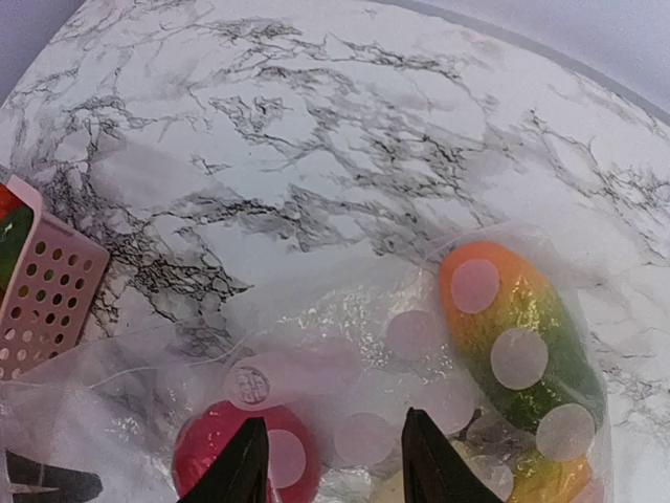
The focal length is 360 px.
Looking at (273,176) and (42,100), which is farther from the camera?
(42,100)

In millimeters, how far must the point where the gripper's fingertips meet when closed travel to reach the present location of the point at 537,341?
97

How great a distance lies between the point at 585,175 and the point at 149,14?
1.581 feet

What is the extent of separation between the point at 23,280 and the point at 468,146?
0.988 feet

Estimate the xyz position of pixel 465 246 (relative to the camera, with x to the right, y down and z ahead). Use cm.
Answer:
(6.9, -0.1, 17.2)

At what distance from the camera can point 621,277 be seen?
0.619 feet

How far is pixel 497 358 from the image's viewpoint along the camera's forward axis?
0.14m

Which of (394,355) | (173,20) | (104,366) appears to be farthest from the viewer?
(173,20)

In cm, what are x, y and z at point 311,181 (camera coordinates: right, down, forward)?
(-1.0, -4.5, 23.7)

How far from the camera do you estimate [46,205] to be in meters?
0.27

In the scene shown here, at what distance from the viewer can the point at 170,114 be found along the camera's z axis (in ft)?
0.90

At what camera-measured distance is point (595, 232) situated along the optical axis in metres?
0.20

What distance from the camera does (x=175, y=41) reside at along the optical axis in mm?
308

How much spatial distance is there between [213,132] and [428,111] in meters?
0.16

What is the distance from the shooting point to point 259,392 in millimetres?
203

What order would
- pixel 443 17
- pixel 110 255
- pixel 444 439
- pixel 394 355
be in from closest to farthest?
1. pixel 444 439
2. pixel 394 355
3. pixel 110 255
4. pixel 443 17

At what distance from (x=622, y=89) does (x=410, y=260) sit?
0.27 m

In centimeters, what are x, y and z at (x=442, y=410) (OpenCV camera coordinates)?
(6.6, 9.2, 18.6)

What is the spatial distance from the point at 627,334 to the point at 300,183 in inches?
9.72

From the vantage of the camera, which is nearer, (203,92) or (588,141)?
(588,141)

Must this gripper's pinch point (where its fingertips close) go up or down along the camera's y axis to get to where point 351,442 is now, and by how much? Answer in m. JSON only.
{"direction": "down", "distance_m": 0.060}

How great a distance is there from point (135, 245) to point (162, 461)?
15.6cm

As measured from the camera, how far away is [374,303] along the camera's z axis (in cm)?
20.9

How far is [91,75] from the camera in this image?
31.9cm

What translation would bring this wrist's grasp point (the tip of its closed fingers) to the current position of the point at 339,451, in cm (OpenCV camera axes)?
(0.5, 6.6, 9.3)

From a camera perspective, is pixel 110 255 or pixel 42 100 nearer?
pixel 110 255

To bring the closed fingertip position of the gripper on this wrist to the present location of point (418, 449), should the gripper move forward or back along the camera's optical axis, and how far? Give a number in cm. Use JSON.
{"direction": "back", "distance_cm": 1.7}
